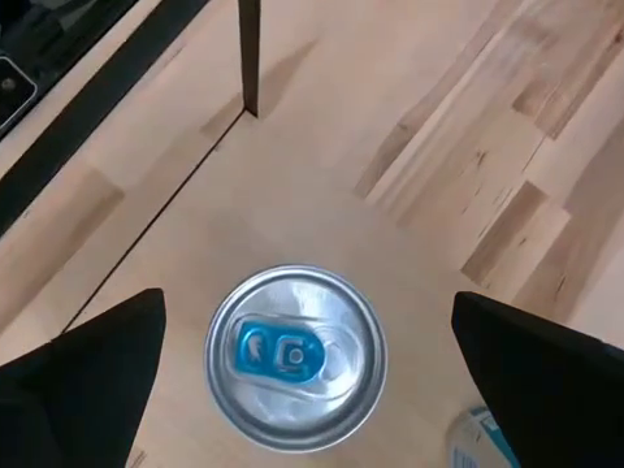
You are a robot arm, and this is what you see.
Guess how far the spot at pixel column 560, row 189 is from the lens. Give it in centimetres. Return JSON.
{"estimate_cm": 33.6}

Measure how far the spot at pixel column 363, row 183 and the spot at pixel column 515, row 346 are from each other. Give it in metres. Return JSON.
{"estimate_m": 0.235}

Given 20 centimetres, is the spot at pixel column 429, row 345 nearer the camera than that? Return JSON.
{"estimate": false}

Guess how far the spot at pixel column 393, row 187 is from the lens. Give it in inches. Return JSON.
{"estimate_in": 12.5}

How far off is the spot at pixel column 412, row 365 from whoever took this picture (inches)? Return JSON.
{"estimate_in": 10.2}

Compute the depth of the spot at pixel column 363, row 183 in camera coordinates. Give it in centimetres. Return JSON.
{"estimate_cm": 31.4}

